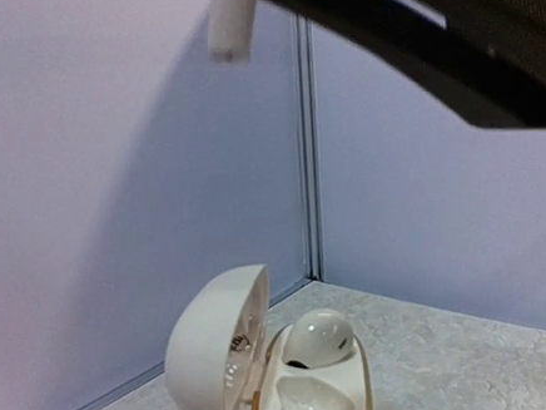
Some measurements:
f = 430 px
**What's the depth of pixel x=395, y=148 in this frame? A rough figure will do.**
about 82 centimeters

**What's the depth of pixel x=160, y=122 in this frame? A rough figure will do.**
about 65 centimeters

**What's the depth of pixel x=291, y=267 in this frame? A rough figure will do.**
about 95 centimeters

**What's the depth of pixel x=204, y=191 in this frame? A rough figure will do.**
about 73 centimeters

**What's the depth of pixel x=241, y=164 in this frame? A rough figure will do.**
about 80 centimeters

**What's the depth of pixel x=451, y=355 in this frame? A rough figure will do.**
about 61 centimeters

